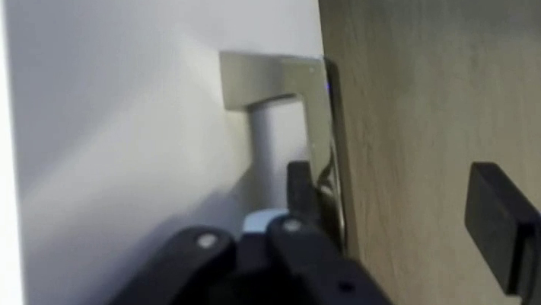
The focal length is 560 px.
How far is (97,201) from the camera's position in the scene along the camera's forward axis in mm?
119

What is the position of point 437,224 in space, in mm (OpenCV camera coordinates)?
(278, 120, 927)

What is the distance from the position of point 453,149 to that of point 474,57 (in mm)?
155

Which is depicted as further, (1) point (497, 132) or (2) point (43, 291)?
(1) point (497, 132)

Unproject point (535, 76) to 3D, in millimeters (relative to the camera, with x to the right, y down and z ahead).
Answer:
(416, -119, 861)

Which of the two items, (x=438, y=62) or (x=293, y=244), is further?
(x=438, y=62)

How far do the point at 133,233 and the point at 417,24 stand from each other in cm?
89.4

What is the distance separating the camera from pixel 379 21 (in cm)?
96.6

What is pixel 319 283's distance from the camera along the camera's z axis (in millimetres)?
97

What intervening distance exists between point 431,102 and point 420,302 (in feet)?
1.10

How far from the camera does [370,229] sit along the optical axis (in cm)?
97.8

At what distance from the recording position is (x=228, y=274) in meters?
0.12

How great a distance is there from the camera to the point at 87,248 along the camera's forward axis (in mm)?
115

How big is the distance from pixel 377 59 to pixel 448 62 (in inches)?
4.79

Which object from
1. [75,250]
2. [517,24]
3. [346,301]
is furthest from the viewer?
[517,24]

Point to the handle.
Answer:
[320, 123]

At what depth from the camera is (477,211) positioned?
0.16 m

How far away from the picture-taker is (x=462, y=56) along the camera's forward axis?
0.91m
